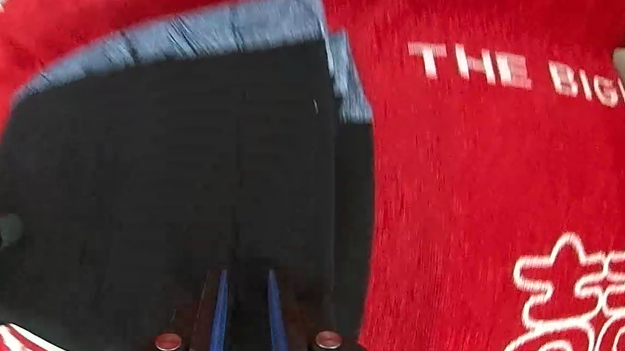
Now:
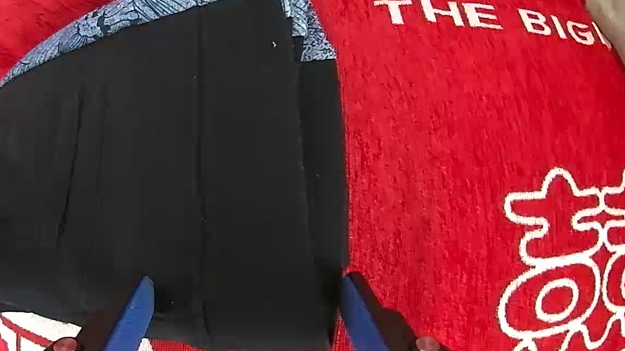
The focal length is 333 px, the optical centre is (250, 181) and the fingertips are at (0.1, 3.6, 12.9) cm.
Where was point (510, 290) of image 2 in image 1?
[508, 350]
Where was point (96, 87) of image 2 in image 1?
[126, 114]
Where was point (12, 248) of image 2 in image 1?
[35, 265]
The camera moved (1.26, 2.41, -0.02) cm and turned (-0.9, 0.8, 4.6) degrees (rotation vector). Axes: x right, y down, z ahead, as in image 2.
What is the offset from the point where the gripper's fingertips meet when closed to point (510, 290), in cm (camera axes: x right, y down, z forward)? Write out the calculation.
Same point in image 1: (508, 350)
Lens distortion: too large to triangulate
Depth by eye ≈ 13.8 cm
Right of the camera ≈ 14.7 cm
Down from the camera ≈ 6.2 cm
From the fingertips = (right, down, depth) - fingertips = (14.7, 6.2, 13.8) - (0.1, 3.6, 12.9) = (14.6, 2.6, 0.9) cm
Would the fingertips close on that exact spot? no
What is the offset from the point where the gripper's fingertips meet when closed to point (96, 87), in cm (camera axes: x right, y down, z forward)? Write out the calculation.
Same point in image 1: (126, 114)
Lens distortion: too large to triangulate
Depth by eye ≈ 18.3 cm
Right of the camera ≈ -9.4 cm
Down from the camera ≈ -5.8 cm
From the fingertips = (right, down, depth) - fingertips = (-9.4, -5.8, 18.3) - (0.1, 3.6, 12.9) = (-9.5, -9.4, 5.4) cm
Would the fingertips close on that exact spot? no
